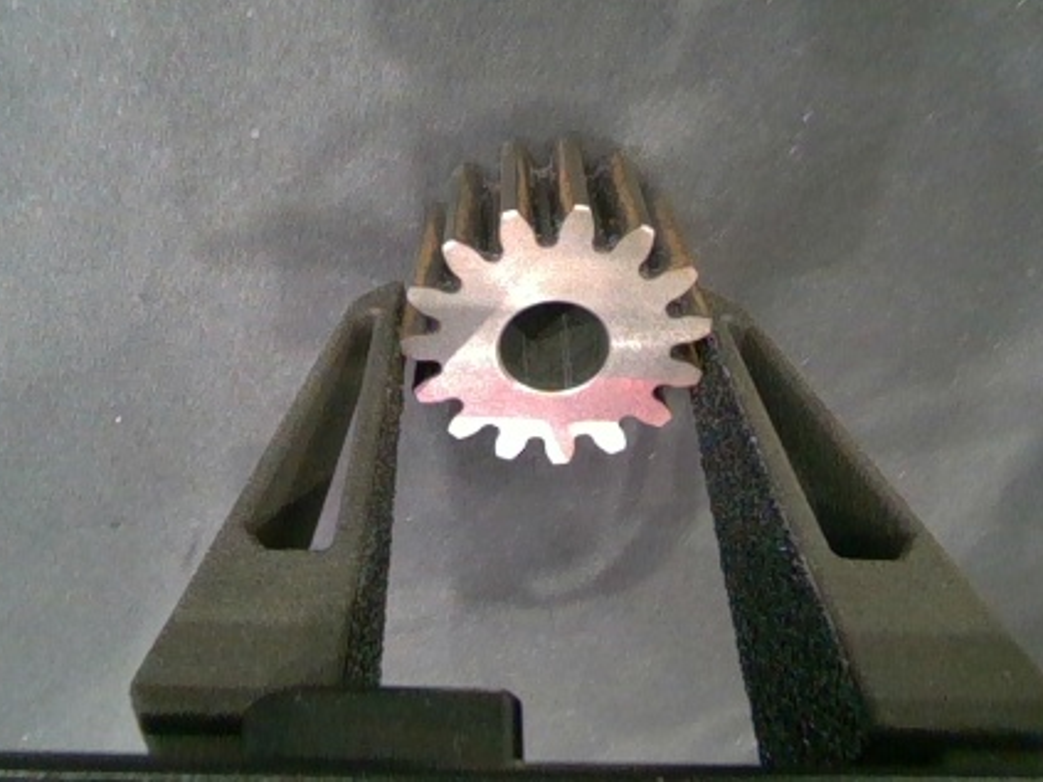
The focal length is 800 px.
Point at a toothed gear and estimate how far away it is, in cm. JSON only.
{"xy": [551, 267], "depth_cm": 10.5}
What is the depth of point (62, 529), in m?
0.162
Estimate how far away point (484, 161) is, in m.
0.120
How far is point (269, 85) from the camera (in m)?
0.114
